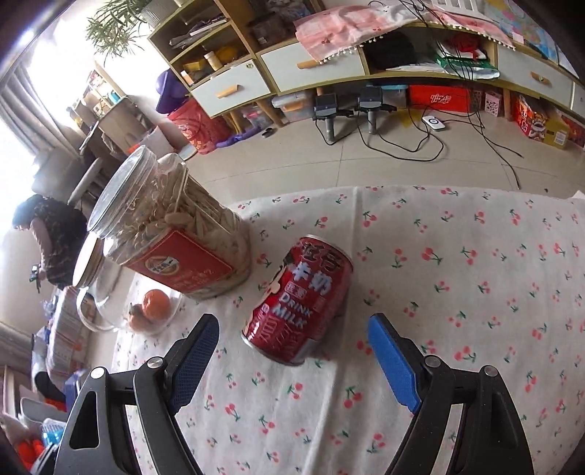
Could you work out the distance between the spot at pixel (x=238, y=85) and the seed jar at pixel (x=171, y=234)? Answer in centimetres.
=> 95 centimeters.
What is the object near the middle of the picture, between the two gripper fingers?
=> a red can
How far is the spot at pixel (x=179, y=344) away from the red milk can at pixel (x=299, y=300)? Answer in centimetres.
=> 8 centimeters.
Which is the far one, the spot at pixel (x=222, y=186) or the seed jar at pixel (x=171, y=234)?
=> The spot at pixel (x=222, y=186).
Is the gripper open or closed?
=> The gripper is open.
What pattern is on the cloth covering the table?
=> small flowers with leaves
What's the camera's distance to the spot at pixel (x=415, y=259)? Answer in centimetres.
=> 17 centimeters.
